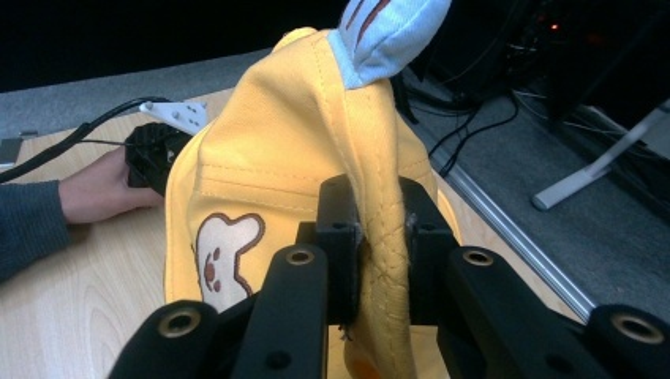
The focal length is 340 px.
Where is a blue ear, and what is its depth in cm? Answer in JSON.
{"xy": [384, 32], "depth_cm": 7.9}
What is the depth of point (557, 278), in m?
1.158
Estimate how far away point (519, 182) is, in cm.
141.8
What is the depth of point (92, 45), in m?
1.151
